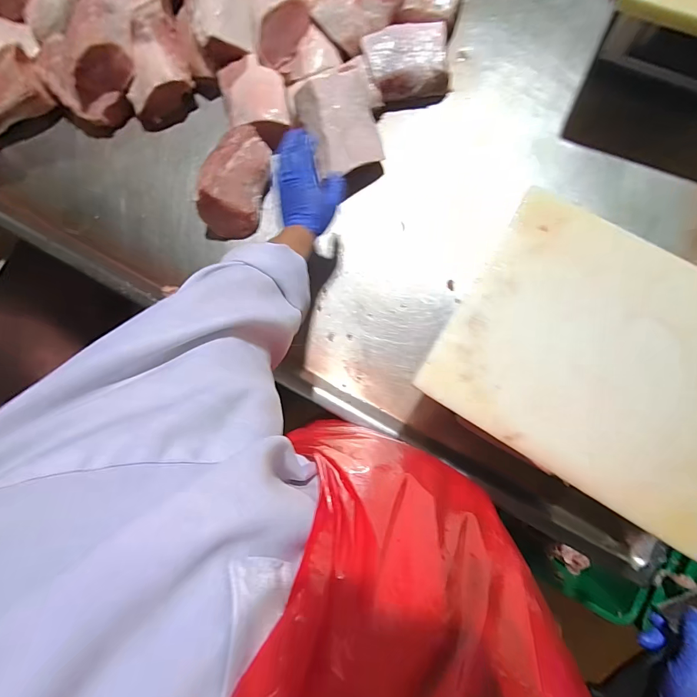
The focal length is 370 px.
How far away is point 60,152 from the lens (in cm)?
77.5

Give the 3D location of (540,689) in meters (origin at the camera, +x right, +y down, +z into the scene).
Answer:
(0.112, 0.199, 0.215)

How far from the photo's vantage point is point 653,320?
44.5 centimetres

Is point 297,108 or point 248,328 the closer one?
point 248,328

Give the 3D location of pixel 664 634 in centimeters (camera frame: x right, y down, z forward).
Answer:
(33.3, 30.2, 38.8)

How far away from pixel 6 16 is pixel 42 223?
417mm

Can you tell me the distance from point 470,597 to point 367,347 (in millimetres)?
448

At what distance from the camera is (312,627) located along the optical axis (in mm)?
141

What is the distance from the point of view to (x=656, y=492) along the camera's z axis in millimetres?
417

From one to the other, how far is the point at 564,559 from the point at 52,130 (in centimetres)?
165.8

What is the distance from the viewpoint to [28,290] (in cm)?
101.4

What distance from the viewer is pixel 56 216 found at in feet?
2.494

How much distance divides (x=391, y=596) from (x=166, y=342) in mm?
210

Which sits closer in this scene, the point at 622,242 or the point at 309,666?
the point at 309,666

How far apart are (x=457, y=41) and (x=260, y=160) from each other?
441mm

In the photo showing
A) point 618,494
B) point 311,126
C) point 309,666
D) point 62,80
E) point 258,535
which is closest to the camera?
point 309,666

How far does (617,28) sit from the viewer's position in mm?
613

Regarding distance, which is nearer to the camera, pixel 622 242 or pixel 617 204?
pixel 622 242

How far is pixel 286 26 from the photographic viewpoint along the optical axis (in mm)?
642

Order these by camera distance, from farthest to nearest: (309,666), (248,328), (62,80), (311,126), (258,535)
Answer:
1. (62,80)
2. (311,126)
3. (248,328)
4. (258,535)
5. (309,666)

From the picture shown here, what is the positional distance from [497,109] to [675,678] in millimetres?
827

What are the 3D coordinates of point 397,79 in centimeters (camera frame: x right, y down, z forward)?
(8.6, -47.2, 64.7)

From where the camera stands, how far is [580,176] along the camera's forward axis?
25.48 inches
